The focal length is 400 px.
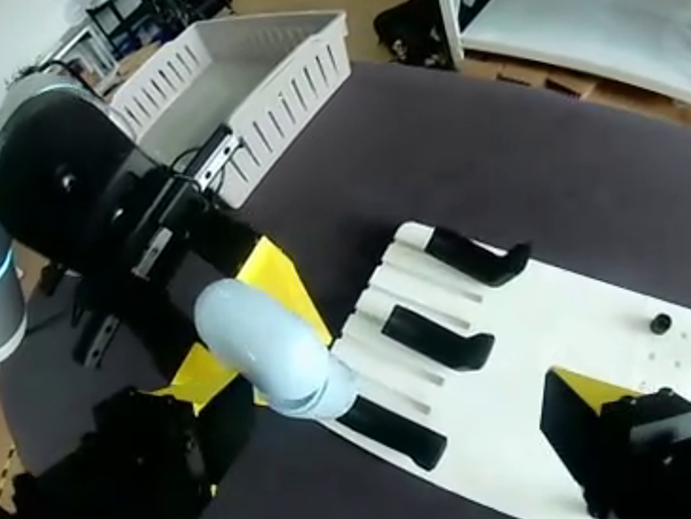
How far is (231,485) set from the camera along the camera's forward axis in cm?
25.4

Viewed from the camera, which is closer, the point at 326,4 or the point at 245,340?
the point at 245,340

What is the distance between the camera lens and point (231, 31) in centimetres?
50.4

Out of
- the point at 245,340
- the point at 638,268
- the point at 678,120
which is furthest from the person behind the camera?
the point at 678,120

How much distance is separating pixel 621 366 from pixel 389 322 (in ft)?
0.485

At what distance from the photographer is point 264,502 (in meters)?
0.240

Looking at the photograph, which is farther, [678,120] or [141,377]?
[678,120]

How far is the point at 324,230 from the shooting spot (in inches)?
13.05

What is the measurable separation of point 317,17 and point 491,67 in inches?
48.37

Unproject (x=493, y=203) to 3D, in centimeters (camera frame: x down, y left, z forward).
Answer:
(-4.2, -11.1, 28.6)

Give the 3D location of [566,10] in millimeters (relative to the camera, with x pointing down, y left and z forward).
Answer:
(-1032, -875, 1225)

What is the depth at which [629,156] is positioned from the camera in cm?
25.9

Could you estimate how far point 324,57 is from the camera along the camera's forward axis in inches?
15.17

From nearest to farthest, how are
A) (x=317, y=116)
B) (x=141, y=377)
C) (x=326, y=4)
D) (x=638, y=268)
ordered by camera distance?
(x=638, y=268) → (x=141, y=377) → (x=317, y=116) → (x=326, y=4)

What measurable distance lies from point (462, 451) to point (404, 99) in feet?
1.059

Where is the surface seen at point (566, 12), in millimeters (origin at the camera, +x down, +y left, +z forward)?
(-1015, -868, 1218)

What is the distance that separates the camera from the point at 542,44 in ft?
3.864

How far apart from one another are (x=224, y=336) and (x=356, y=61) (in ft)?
1.392

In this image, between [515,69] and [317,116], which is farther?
[515,69]

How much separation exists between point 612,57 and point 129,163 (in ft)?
4.913

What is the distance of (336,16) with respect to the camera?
37.3cm

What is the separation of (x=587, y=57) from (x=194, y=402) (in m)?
1.510

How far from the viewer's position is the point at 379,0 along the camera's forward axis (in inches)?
78.79
